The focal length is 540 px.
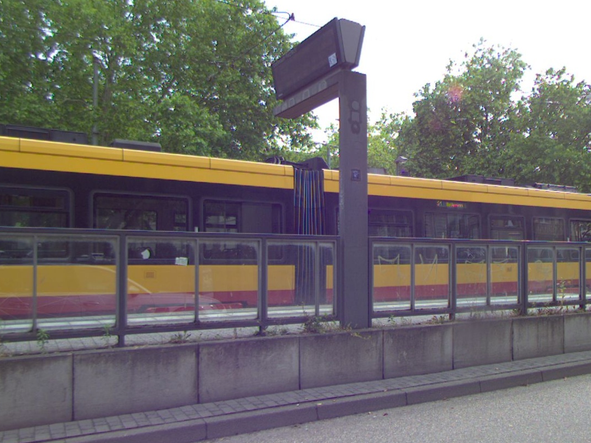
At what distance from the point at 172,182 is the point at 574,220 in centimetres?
1391

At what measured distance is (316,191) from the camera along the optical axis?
1237cm

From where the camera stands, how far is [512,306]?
680 cm

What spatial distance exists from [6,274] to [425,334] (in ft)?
23.5

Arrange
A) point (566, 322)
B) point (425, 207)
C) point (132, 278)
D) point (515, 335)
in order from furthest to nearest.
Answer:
point (425, 207) → point (132, 278) → point (566, 322) → point (515, 335)

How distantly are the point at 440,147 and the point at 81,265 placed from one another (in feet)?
157

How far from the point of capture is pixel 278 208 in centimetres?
1177

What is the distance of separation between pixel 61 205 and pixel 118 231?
5851 mm

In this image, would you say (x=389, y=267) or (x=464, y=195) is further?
(x=464, y=195)

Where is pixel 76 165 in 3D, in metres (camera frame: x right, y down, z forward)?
(-3.89, -0.95, 9.97)

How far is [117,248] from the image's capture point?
4.58 m

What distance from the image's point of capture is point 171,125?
2644cm

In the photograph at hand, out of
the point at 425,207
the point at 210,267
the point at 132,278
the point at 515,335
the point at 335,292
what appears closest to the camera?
the point at 335,292

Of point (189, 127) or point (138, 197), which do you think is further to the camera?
point (189, 127)

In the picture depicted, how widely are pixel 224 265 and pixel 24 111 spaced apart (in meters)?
21.6

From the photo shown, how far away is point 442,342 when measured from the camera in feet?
19.8

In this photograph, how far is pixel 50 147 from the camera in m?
9.80

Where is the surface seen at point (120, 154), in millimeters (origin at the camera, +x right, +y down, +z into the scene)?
(-3221, -1185, 10336)

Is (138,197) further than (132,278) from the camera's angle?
Yes

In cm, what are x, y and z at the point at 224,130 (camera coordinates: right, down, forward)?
(-384, -477, 3037)

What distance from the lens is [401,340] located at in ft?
18.9

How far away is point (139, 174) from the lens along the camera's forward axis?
34.3ft

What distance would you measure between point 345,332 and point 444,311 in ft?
5.21
